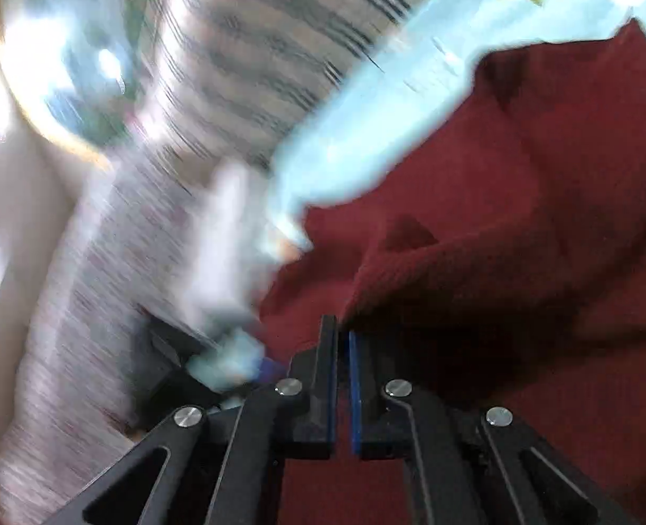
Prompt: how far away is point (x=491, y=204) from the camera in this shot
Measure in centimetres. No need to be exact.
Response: Roughly 18 cm.

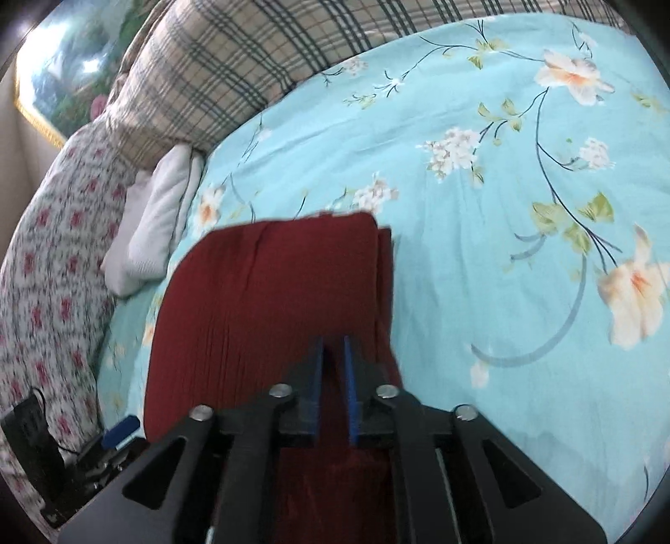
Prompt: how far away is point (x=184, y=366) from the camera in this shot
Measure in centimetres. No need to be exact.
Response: Roughly 15 cm.

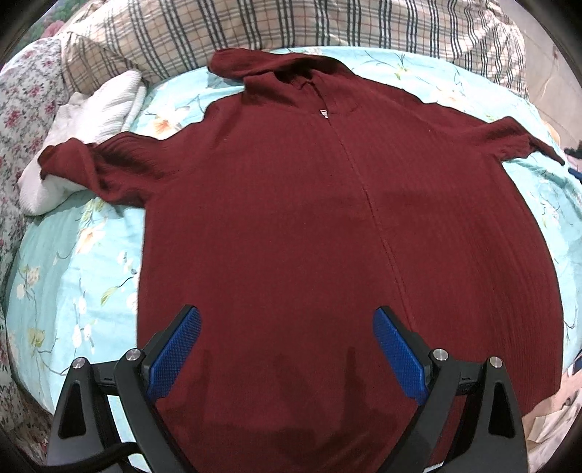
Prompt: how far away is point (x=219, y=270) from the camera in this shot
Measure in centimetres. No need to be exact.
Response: Roughly 18 cm.

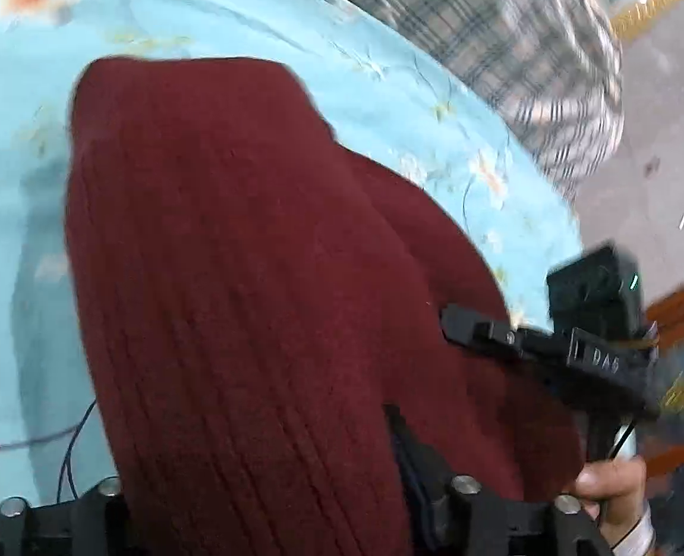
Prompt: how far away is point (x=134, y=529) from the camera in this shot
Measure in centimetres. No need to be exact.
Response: Roughly 5 cm.

